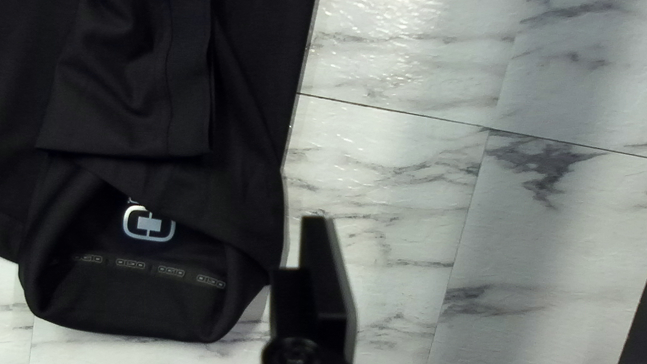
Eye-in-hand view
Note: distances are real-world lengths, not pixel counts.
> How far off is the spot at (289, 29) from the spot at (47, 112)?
17.6 cm.
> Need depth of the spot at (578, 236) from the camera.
51.6 cm.
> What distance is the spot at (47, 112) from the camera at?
42.8 cm.
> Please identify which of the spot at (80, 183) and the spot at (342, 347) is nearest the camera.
The spot at (342, 347).
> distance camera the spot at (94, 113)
43.4 cm.
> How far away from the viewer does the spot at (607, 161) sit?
50.7 cm.
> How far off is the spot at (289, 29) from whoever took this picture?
44.3 cm.
